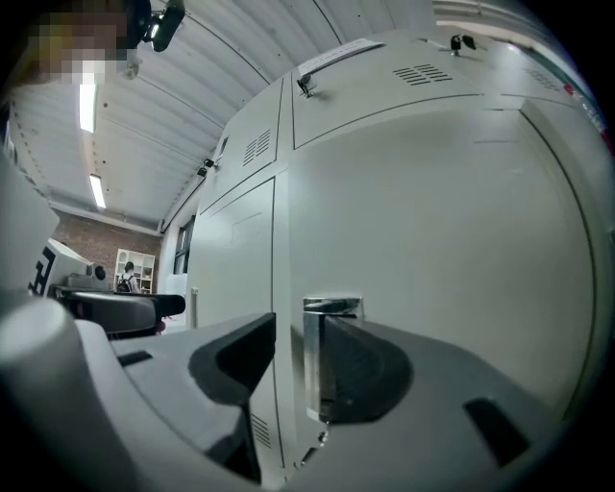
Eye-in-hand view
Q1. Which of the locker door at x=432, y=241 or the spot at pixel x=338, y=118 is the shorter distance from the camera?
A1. locker door at x=432, y=241

